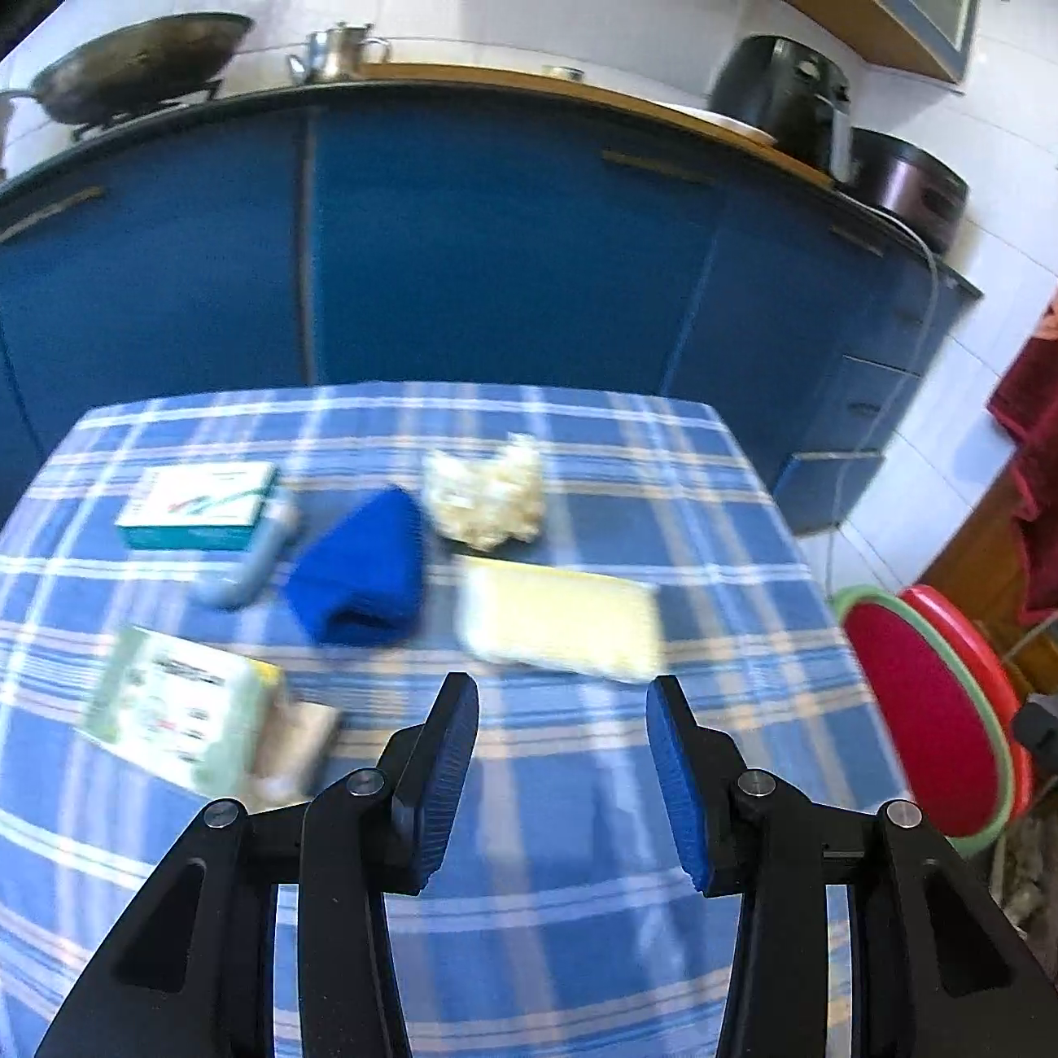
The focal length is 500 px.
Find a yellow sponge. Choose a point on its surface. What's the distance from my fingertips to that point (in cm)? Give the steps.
Where the fingertips would meet: pixel (566, 687), depth ≈ 13.1 cm
Yellow sponge: pixel (561, 614), depth ≈ 21.1 cm
Ahead = object depth - fingertip depth = 21.1 - 13.1 = 8.0 cm
Right of the fingertips ≈ -0.2 cm
Down from the fingertips ≈ -1.0 cm
Straight-line distance = sqrt(ahead^2 + right^2 + down^2) = sqrt(8.0^2 + (-0.2)^2 + (-1.0)^2) = 8.1 cm
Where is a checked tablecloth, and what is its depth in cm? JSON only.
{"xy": [545, 936], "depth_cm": 14.0}
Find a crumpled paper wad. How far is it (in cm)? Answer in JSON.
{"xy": [488, 492], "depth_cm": 22.8}
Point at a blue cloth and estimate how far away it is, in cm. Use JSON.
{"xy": [362, 570], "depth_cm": 19.4}
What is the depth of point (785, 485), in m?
1.011
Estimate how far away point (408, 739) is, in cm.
8.9
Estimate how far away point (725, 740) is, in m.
0.092
